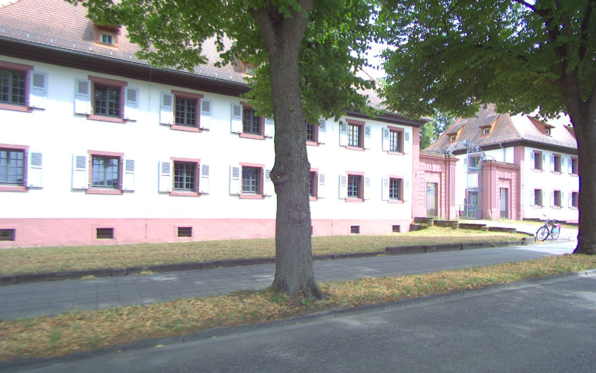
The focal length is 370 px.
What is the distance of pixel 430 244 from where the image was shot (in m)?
12.0

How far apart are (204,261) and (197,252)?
128cm

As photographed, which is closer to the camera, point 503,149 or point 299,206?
point 299,206

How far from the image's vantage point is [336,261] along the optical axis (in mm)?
9241

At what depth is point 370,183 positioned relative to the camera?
22208mm

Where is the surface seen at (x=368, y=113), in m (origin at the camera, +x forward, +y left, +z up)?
(7.62, -1.47, 1.46)

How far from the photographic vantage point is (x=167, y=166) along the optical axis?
54.8 feet

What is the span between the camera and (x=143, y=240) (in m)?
14.6

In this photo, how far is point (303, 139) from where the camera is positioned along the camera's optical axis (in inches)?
232

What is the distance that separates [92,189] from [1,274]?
363 inches

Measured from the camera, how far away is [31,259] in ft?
27.6

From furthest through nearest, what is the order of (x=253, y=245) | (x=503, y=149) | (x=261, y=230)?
(x=503, y=149)
(x=261, y=230)
(x=253, y=245)

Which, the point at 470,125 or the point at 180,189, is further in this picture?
the point at 470,125

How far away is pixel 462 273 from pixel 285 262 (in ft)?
13.5

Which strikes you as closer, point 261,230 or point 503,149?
point 261,230

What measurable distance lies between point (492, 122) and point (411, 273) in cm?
3060

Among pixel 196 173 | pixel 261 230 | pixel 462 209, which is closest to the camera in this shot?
pixel 196 173

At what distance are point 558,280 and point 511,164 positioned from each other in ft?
83.1

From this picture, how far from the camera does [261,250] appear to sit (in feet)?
33.0

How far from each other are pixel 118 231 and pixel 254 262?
9.35 metres

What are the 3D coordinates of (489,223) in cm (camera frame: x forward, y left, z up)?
(2214, -1185, -216)

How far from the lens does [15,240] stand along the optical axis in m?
14.1

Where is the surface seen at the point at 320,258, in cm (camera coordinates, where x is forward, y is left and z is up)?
(966, -61, -183)
